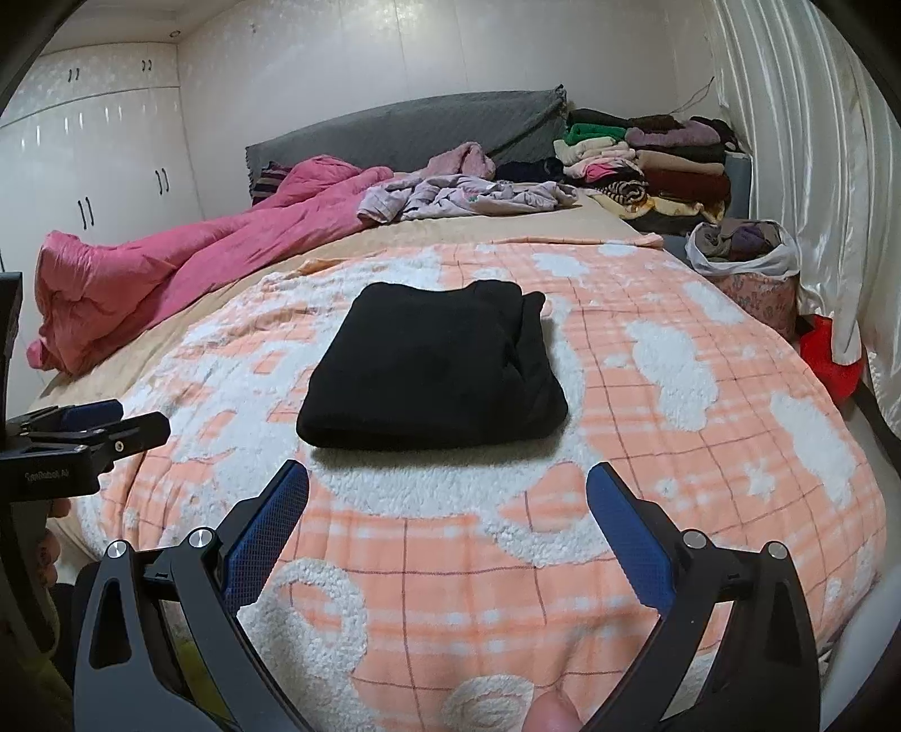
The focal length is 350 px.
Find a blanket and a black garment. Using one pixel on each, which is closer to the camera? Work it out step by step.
Blanket: pixel (436, 588), depth: about 17.3 cm
Black garment: pixel (417, 369), depth: about 25.6 cm
Comparison: 17.3 < 25.6
Closer to the camera: blanket
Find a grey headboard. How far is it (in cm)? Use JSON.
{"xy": [517, 125], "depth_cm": 165.2}
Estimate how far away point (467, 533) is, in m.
0.20
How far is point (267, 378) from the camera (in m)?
0.37
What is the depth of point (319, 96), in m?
1.72
